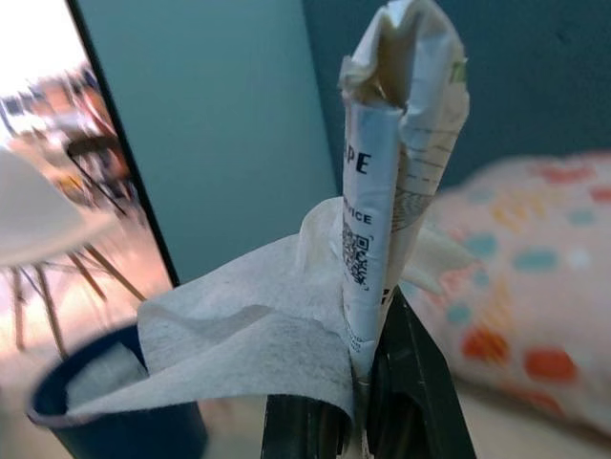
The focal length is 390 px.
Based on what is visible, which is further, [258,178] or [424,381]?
[258,178]

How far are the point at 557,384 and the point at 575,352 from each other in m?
0.03

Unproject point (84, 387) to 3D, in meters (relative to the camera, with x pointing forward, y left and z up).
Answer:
(0.830, 0.474, -0.350)

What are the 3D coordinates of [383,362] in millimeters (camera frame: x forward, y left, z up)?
(69, -14, -25)

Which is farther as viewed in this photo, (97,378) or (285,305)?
(97,378)

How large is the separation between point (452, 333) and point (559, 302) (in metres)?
0.08

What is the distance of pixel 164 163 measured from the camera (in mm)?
842

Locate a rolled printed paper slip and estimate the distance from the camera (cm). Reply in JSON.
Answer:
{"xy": [381, 192], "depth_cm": 5.8}

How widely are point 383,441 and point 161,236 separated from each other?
910mm

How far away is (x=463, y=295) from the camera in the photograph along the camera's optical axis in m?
0.27

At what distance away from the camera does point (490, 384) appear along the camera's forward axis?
302 mm

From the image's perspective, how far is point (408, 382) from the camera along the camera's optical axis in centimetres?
6.5

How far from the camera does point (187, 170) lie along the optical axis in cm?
84.7

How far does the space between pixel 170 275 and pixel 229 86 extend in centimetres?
46.9

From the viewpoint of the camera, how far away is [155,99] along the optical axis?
79.7 centimetres

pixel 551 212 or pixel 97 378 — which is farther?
pixel 97 378

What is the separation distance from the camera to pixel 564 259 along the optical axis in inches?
9.19

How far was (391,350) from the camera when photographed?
69 mm
